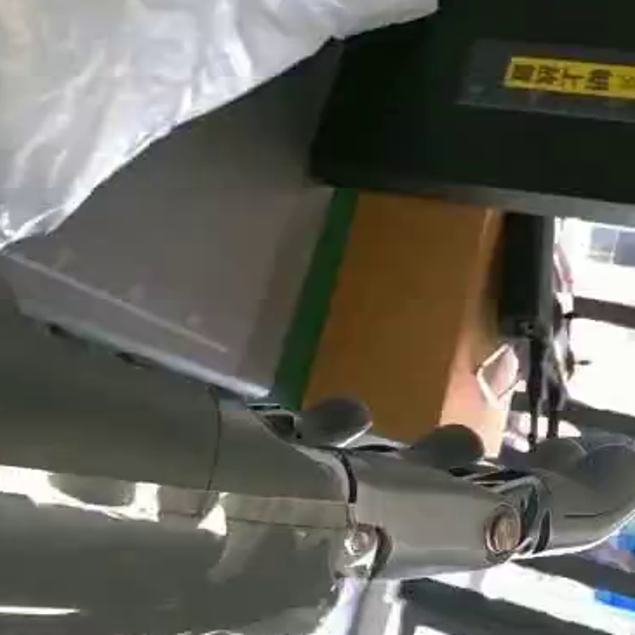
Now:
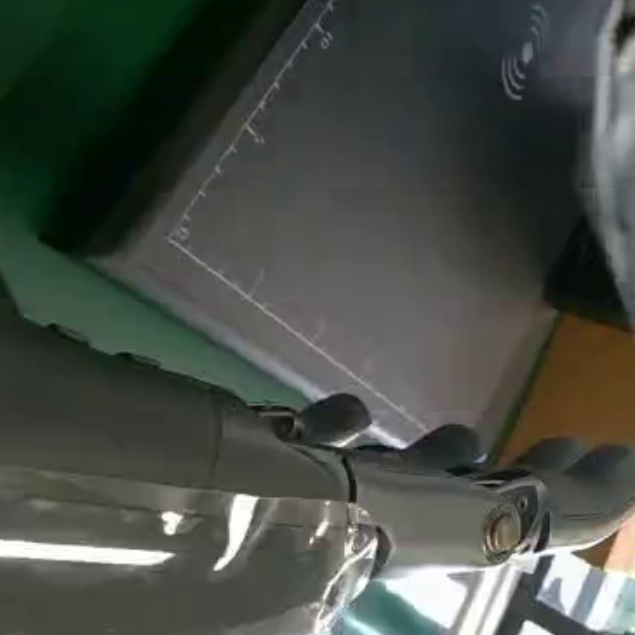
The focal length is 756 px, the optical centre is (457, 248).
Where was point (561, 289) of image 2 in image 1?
[336, 158]
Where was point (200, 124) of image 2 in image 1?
out of view
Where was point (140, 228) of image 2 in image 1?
out of view
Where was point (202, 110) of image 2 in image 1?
out of view
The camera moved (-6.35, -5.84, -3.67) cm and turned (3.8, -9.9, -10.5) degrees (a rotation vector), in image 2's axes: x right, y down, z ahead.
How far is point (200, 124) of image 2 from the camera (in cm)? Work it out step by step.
Match in image 1: out of view, so can't triangulate
Estimated depth ≈ 26.2 cm
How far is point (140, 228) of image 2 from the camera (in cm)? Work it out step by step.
Match in image 1: out of view, so can't triangulate
Estimated depth ≈ 24.8 cm
